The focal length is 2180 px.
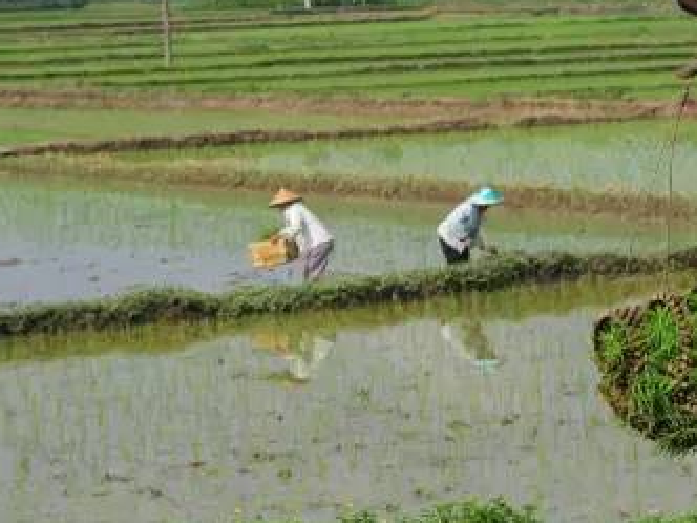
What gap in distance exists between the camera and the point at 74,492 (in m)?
7.72

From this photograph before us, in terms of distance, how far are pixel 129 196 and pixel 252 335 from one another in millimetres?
7297

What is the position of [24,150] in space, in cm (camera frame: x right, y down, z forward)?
(-319, -110, 2162)

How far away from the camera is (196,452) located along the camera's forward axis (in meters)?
8.42

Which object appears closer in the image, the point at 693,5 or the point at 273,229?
the point at 693,5

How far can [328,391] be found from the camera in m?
9.79

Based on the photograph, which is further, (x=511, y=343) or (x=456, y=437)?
(x=511, y=343)

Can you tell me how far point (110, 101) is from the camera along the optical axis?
27442mm

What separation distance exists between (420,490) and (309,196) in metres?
10.4

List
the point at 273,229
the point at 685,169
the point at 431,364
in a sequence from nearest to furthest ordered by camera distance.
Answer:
the point at 431,364 < the point at 273,229 < the point at 685,169

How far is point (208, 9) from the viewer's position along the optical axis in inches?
2313

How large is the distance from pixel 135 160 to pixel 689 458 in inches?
532

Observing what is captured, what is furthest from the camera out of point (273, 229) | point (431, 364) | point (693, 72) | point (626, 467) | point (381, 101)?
point (381, 101)

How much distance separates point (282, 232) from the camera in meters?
12.7

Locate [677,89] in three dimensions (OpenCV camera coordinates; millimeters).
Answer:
(3802, -1991, 25087)

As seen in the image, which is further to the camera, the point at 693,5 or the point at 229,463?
the point at 229,463

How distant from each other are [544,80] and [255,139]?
6171mm

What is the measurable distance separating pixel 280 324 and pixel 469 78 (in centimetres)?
1680

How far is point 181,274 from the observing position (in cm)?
1397

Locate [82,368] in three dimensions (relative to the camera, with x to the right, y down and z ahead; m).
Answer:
(-1.28, 0.52, 10.61)

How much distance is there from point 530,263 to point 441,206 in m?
4.35

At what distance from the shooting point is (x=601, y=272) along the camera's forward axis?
12808 mm

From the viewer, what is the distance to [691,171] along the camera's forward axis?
1764 centimetres
